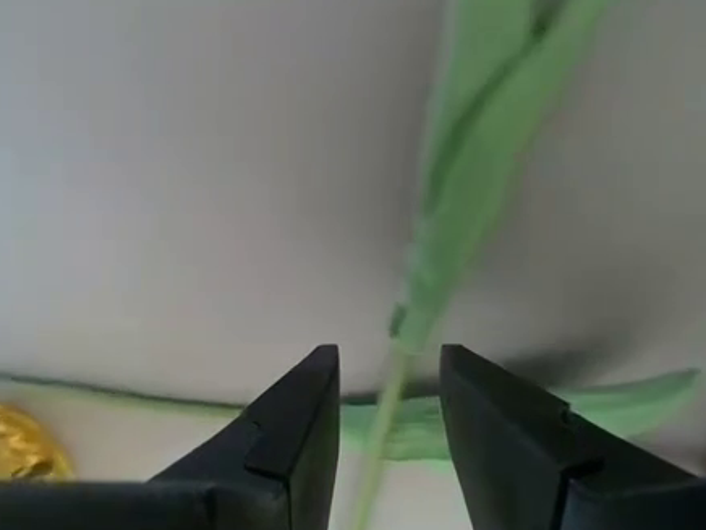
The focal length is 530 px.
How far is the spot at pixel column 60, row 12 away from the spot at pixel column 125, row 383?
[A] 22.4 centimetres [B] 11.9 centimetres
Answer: [B] 11.9 centimetres
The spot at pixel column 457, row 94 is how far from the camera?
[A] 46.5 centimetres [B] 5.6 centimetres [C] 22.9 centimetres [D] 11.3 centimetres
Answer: [D] 11.3 centimetres
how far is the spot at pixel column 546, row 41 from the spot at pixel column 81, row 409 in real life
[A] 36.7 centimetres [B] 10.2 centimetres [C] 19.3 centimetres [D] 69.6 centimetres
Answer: [C] 19.3 centimetres
